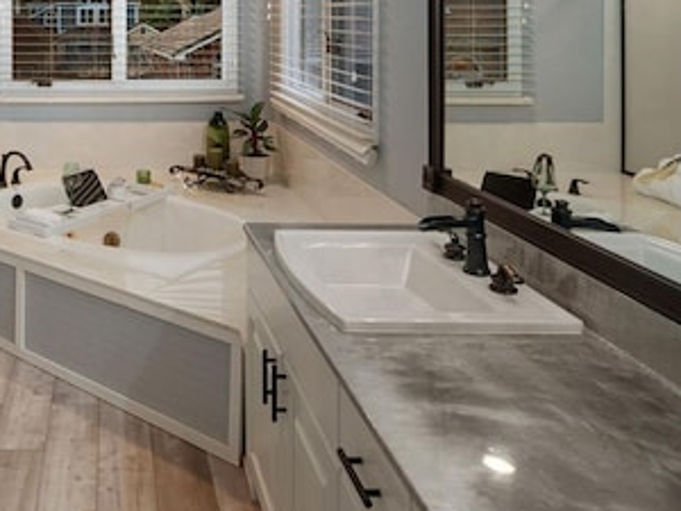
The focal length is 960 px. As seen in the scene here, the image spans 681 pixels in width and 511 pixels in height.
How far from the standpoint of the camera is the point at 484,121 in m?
2.58

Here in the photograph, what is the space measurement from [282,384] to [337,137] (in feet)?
6.12

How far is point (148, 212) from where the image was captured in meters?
4.95

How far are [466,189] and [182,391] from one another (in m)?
1.23

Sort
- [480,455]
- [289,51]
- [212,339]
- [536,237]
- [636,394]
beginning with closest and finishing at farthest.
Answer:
1. [480,455]
2. [636,394]
3. [536,237]
4. [212,339]
5. [289,51]

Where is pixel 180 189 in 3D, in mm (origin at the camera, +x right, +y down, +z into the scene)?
(-887, -364, 5269)

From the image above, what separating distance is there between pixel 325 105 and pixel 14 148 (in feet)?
7.93

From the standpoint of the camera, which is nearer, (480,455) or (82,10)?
(480,455)

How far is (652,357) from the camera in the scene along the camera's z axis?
5.74ft

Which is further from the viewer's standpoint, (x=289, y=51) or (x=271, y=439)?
(x=289, y=51)

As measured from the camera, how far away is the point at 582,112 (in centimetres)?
202

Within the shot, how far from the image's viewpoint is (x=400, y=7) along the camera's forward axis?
10.7ft

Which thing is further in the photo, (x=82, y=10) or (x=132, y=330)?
(x=82, y=10)

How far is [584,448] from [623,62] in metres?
0.81

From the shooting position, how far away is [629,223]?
6.07 feet

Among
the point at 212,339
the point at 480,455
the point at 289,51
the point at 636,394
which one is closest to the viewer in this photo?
the point at 480,455

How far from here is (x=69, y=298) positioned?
148 inches

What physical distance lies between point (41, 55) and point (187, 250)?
1.79 meters

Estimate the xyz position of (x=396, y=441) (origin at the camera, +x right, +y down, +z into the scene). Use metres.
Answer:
(0.07, 0.25, 1.35)

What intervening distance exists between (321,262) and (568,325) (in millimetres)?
759

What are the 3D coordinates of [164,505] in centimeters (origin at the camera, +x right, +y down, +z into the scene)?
(-52, 73, 285)

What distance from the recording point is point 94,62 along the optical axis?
573 centimetres

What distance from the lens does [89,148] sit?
5.78 metres
